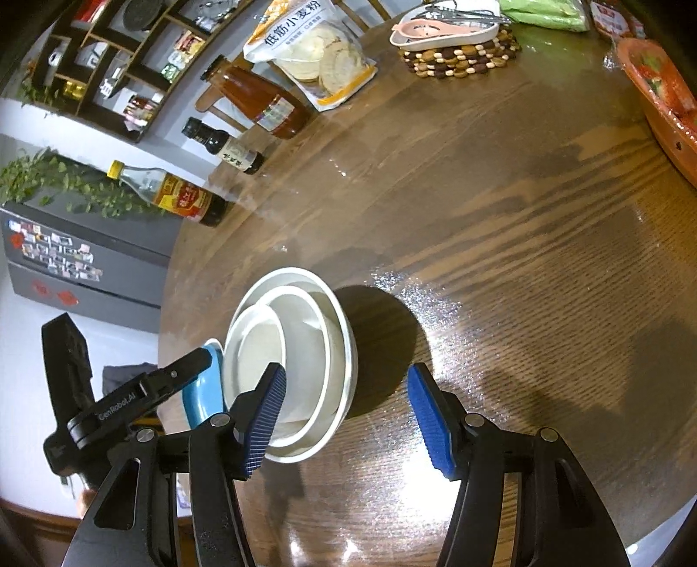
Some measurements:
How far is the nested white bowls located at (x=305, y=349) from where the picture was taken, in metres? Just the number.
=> 0.158
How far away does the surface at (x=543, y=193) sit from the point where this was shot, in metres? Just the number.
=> 0.145
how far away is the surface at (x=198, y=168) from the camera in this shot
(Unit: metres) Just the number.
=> 1.224
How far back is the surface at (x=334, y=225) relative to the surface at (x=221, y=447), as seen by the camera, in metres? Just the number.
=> 0.193
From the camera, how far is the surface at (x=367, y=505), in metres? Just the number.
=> 0.168
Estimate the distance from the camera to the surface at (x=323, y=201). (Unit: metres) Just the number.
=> 0.280
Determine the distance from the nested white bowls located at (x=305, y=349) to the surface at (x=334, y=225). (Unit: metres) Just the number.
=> 0.146
